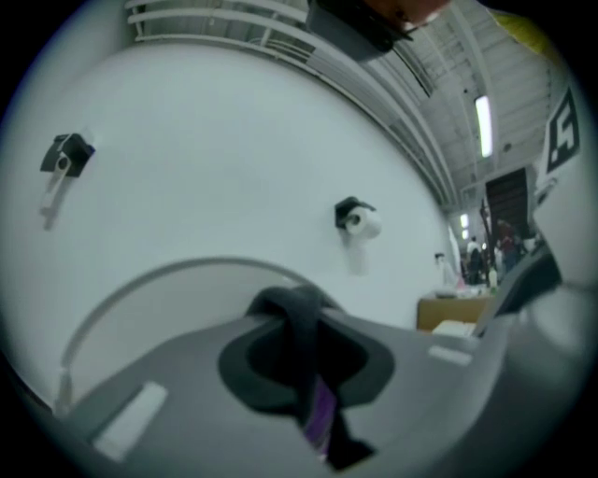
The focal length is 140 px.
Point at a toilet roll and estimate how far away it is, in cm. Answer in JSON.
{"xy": [364, 223], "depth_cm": 44.5}
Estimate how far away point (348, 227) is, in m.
0.498
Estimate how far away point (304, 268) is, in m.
0.423
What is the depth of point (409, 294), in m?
0.761
